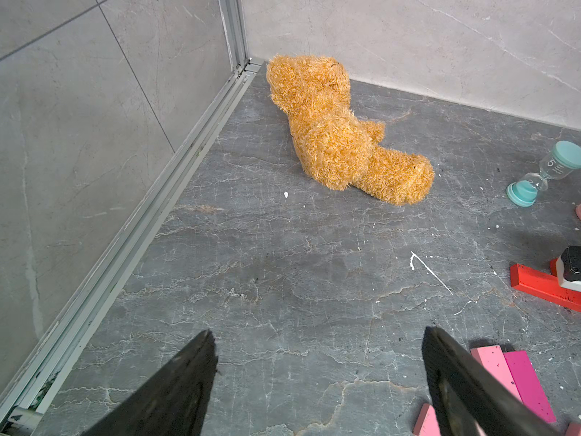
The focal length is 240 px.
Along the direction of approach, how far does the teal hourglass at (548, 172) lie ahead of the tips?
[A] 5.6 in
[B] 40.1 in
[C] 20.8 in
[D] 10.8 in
D
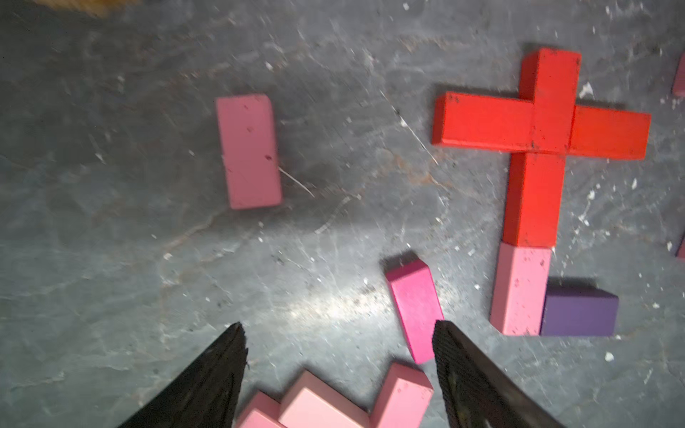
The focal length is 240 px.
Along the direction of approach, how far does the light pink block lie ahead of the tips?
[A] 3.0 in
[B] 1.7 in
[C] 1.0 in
A
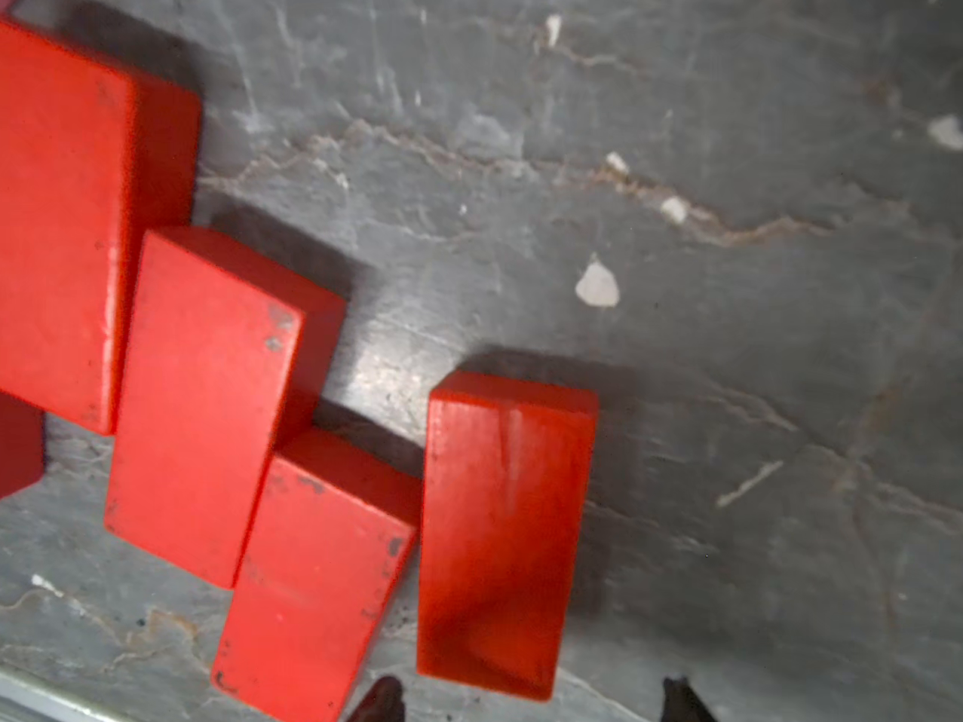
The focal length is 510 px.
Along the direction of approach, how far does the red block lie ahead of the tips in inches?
0.4 in
